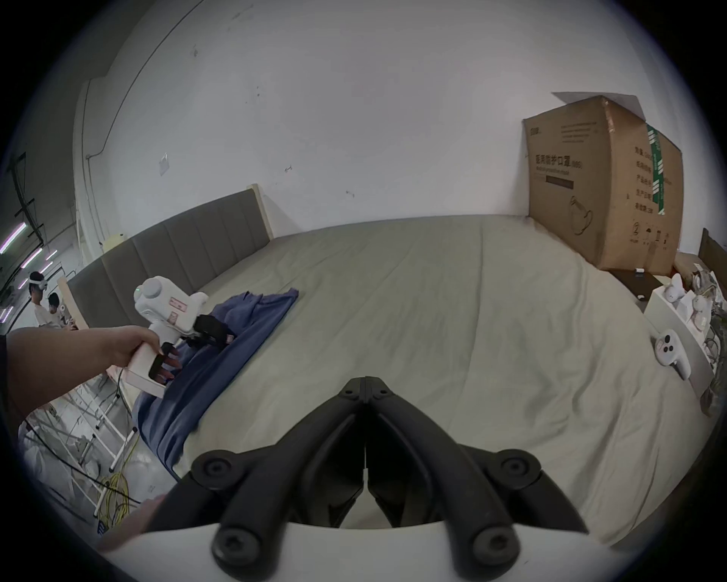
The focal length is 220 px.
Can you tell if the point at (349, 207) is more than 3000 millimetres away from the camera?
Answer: no
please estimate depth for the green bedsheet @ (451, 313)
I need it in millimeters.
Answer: 359 millimetres
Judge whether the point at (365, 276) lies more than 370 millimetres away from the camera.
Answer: yes
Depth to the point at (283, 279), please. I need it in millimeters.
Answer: 633 millimetres
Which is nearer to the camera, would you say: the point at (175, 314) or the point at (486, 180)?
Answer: the point at (175, 314)
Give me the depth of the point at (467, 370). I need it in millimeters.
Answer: 255 millimetres
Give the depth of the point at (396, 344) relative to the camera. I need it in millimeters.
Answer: 324 millimetres
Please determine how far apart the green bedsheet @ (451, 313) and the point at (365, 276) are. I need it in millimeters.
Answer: 251 millimetres
